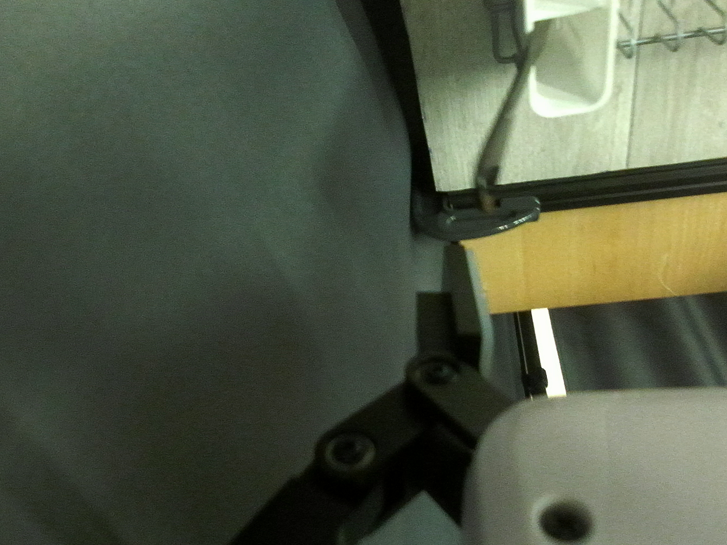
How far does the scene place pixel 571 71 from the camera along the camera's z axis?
295 millimetres

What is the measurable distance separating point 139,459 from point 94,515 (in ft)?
0.046

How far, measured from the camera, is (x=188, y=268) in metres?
0.145

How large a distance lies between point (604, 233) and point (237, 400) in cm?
42.1

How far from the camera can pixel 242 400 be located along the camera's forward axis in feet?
0.510

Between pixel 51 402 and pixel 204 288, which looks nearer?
pixel 51 402

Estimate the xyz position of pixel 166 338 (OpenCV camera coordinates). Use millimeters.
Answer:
(-45, 15, 133)

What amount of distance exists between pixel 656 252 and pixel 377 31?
317 mm

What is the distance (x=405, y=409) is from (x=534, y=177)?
386 mm

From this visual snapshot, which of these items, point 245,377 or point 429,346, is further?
point 245,377

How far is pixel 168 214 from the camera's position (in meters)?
0.143

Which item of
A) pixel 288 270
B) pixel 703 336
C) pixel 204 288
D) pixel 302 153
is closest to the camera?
pixel 204 288

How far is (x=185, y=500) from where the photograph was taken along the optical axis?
0.128m

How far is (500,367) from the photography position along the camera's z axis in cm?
65.6

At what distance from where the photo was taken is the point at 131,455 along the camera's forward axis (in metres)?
0.116

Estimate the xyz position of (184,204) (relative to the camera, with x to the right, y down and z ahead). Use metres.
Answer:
(-0.047, -0.018, 0.150)

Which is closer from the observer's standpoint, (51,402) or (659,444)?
(659,444)

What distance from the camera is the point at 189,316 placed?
14.2 cm

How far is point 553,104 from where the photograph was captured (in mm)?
306

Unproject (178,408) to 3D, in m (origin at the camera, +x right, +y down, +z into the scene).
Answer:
(-0.042, 0.031, 0.131)

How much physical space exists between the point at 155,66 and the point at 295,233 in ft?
0.256

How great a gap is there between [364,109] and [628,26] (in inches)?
7.52

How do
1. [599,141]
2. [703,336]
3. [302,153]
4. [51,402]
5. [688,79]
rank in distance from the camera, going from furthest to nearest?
1. [703,336]
2. [599,141]
3. [688,79]
4. [302,153]
5. [51,402]
